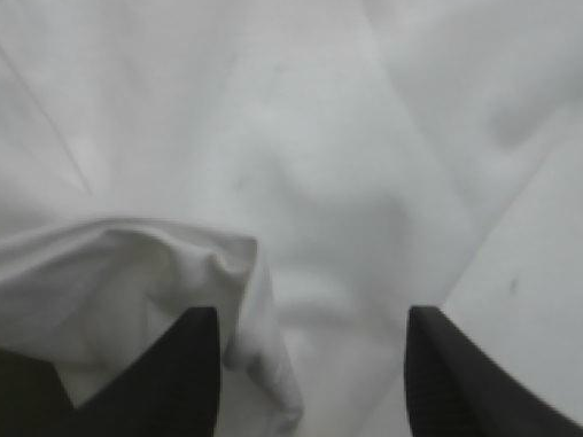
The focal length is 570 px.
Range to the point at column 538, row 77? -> Around 167 mm.
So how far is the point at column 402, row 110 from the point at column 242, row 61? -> Around 48 mm.
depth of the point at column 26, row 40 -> Around 156 mm.
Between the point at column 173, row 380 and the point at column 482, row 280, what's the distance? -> Around 116 mm.
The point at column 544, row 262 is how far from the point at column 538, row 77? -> Around 57 mm.
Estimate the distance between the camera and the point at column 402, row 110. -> Around 164 mm.
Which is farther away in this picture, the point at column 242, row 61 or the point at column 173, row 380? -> The point at column 242, row 61.
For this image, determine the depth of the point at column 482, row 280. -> Around 175 mm.
